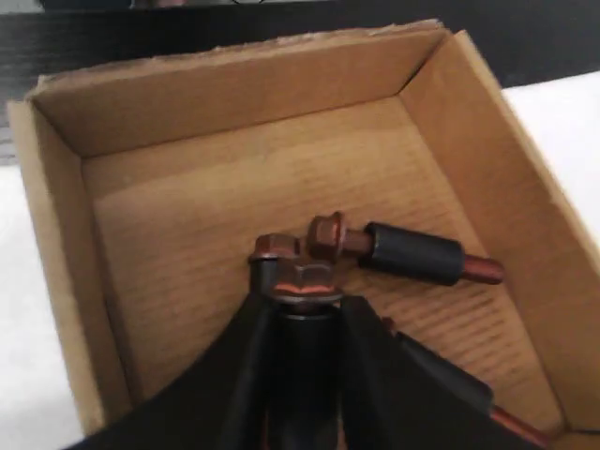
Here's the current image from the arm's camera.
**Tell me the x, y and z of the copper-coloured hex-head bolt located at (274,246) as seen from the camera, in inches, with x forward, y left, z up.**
(5.9, 0.3, -0.5)

